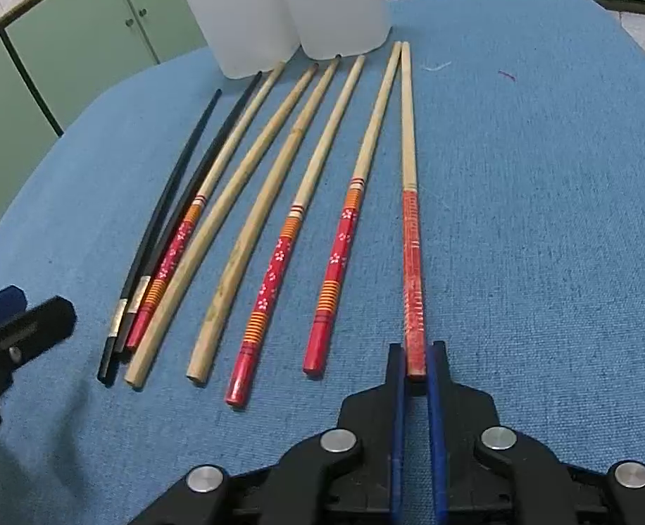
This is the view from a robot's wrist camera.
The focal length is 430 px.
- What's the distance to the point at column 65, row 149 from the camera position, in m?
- 0.407 meters or so.
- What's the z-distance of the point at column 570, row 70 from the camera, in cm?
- Looks like 20.1 centimeters.
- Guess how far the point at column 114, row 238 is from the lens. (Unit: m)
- It's about 0.240 meters away.
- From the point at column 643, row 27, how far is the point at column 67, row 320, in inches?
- It's about 71.6 inches.
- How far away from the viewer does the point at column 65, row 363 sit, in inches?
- 7.4 inches or so.
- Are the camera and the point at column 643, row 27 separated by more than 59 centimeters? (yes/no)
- yes
